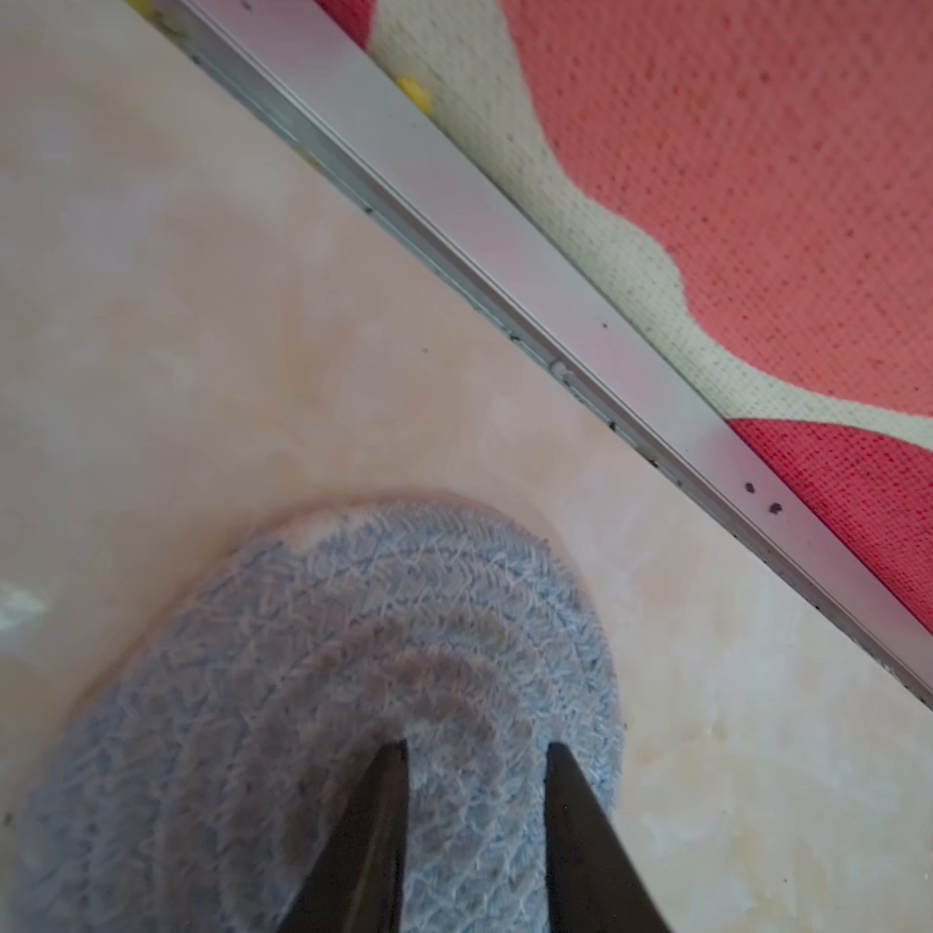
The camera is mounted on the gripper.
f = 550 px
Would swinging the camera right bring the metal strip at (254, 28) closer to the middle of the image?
no
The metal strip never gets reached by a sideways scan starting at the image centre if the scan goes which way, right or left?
right
